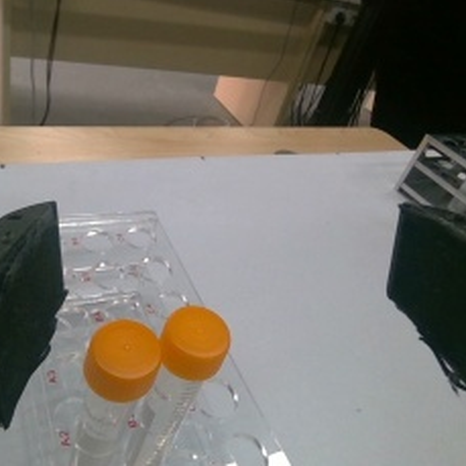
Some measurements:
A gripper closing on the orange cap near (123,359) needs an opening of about 2 cm.
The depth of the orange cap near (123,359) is 12 cm.
